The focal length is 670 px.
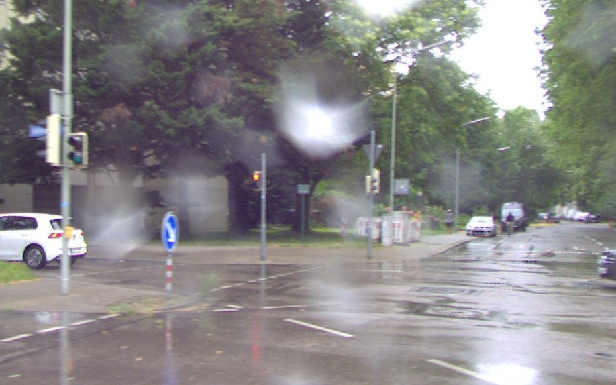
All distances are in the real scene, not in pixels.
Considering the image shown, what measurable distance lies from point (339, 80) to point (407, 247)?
7.79 metres

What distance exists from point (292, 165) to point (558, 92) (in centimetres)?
4083

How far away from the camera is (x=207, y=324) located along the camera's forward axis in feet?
37.2

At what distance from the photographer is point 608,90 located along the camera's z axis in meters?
44.1

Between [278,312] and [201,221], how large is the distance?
33385 mm

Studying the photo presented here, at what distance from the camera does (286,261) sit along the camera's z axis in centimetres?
2184

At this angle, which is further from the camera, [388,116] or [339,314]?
[388,116]

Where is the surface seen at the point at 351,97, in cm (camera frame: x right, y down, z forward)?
(190, -422, 3201)

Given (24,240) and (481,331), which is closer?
(481,331)

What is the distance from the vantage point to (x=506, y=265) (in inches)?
816

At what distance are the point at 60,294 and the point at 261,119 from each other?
1811cm

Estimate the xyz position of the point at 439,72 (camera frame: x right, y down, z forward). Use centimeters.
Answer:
(608, -554, 3404)

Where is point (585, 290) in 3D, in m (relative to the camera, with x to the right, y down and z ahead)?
(5.20, 1.82, 14.02)

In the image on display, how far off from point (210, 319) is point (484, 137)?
6912 cm

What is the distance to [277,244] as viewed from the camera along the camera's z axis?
27.1m

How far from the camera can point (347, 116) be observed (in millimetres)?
29808

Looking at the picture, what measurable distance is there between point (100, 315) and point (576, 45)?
30656mm

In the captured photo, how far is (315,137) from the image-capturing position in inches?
1122

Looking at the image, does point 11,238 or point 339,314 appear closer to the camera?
point 339,314

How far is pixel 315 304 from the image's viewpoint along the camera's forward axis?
11.0 meters

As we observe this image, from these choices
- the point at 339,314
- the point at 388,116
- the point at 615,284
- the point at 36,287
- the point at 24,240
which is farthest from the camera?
the point at 388,116

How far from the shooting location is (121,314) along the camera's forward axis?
33.0 feet

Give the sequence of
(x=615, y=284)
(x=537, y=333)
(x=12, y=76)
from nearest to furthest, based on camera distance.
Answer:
(x=537, y=333) < (x=615, y=284) < (x=12, y=76)
